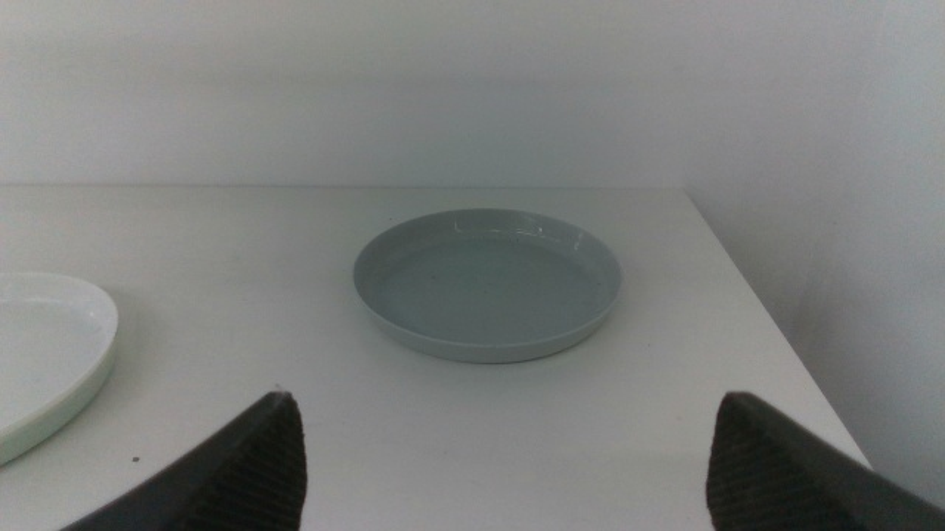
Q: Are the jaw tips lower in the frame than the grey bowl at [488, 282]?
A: Yes.
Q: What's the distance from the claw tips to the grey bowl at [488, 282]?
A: That's about 14.4 inches.
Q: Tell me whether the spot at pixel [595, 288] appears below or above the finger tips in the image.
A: The spot at pixel [595, 288] appears above the finger tips in the image.
